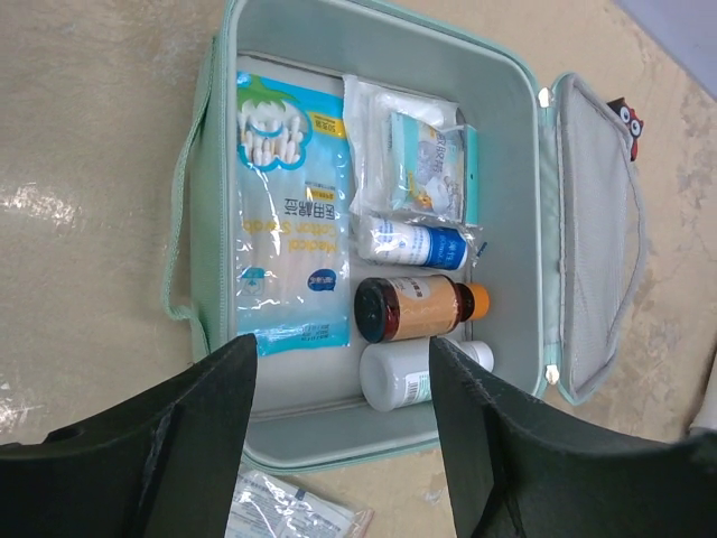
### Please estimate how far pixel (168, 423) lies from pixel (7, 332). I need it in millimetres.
They're about 207 millimetres apart.

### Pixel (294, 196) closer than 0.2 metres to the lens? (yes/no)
No.

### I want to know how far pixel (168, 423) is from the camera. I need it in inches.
About 3.2 inches from the camera.

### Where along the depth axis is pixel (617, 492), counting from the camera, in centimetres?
About 4.6 centimetres from the camera.

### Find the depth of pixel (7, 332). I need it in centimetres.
Its depth is about 22.4 centimetres.

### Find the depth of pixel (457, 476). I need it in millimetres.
It's roughly 106 millimetres from the lens.

